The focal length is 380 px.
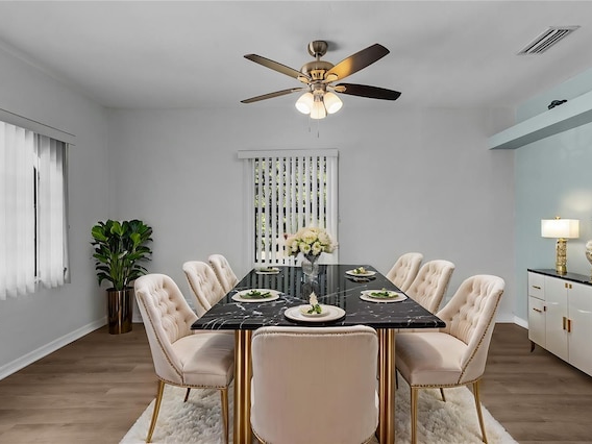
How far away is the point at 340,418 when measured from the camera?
146cm

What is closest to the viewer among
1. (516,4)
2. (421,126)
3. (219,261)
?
(516,4)

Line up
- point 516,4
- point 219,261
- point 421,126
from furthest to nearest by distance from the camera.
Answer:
point 421,126
point 219,261
point 516,4

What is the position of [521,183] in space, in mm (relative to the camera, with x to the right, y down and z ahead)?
(2802, -473, 4750)

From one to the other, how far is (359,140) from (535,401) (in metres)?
3.32

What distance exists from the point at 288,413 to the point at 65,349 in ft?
10.9

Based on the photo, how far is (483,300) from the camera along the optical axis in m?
2.25

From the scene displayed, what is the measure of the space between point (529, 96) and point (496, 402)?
350 cm

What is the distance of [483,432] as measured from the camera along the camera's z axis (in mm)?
2153

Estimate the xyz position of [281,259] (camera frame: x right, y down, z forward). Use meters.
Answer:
(-0.18, 0.48, 4.98)

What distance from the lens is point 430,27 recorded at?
9.21ft

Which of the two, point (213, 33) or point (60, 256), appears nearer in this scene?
point (213, 33)

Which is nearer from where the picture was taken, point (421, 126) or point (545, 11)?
point (545, 11)

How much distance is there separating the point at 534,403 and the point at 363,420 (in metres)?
1.88

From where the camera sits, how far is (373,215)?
4.93 metres

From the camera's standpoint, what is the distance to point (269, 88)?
4.10 m

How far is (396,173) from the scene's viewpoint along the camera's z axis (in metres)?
4.92

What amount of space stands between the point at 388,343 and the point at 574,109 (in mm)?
2808

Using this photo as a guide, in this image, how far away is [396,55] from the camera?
328 centimetres

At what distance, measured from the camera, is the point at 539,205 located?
4.41 m

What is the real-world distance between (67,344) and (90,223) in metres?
1.38

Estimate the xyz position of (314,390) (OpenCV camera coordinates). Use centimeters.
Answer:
(7, 63, 143)
